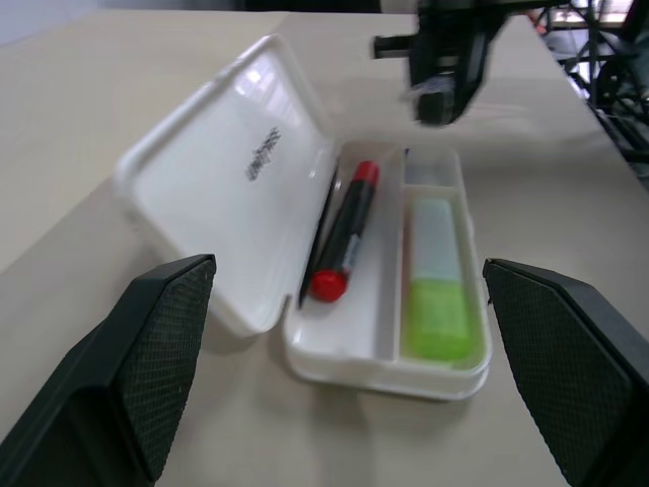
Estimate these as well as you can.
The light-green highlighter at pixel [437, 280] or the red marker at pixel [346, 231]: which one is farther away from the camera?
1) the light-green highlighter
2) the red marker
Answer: 2)
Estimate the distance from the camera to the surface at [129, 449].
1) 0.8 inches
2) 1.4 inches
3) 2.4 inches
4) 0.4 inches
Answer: 3)
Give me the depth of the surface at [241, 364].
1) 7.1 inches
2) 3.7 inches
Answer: 1)
